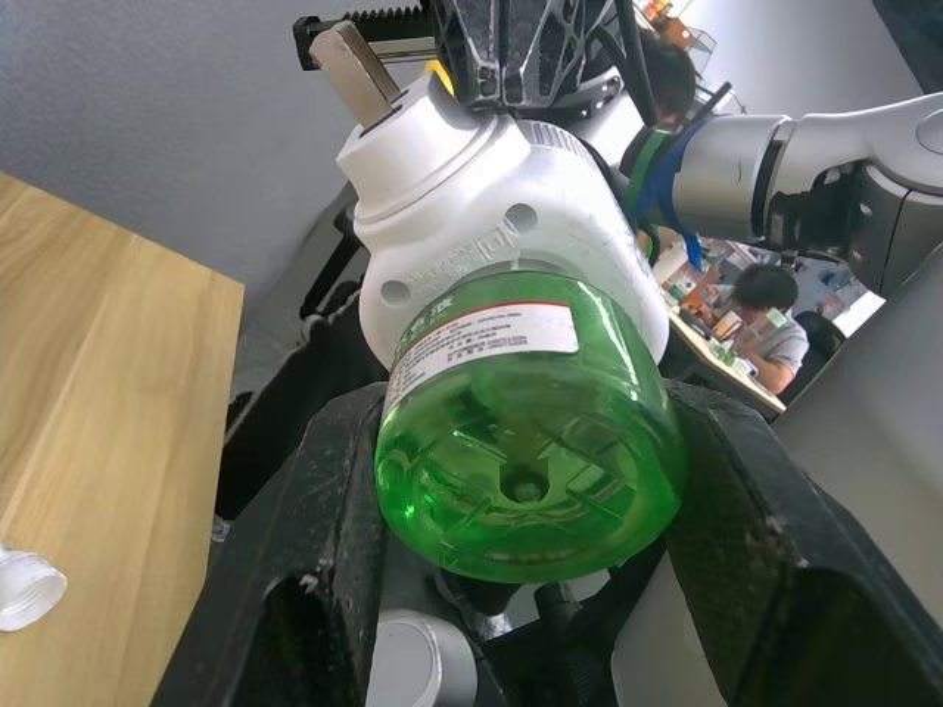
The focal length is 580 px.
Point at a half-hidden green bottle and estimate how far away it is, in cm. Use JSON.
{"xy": [532, 448], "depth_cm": 7.3}
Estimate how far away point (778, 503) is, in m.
0.062
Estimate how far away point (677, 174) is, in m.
0.311
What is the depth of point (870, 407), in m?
0.212
